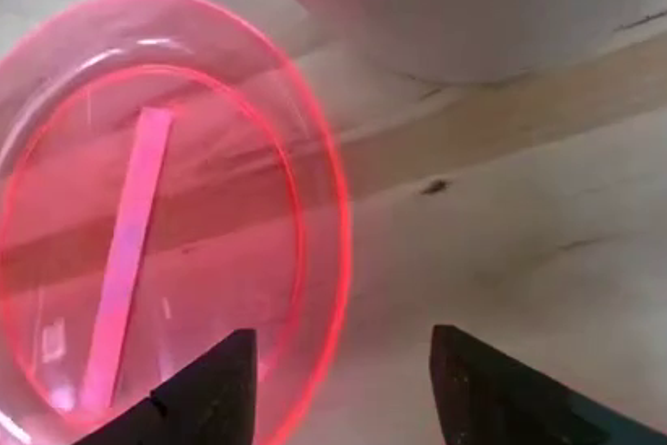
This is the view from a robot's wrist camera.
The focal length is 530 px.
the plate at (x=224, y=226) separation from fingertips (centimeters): 6.5
